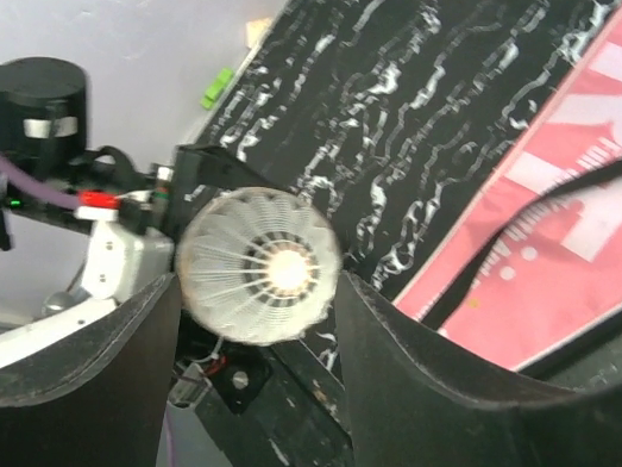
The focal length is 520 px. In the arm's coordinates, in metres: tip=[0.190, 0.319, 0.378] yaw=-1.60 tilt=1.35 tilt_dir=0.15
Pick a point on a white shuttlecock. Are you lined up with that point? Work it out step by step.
White shuttlecock: pixel (259, 255)
Going straight down, the gripper lands at: (534, 391)
Offset right in the picture ≈ -0.037 m
Offset up in the picture ≈ 0.032 m
Picture right, in the arm's axes = (cos(yaw), sin(yaw)) = (cos(-1.60), sin(-1.60)) = (-0.029, -1.000)
Picture up, in the arm's axes = (-sin(yaw), cos(yaw)) = (1.000, -0.029)
Move = offset right * picture right + offset up * picture up = -0.037 * (-0.029, -1.000) + 0.032 * (1.000, -0.029) = (0.033, 0.036) m
Goal = tip + move = (0.190, 0.319) + (0.033, 0.036) = (0.223, 0.355) m
Distance to move = sqrt(0.033^2 + 0.036^2) = 0.049 m
Lined up (within 0.02 m)? 0.049 >= 0.02, so no
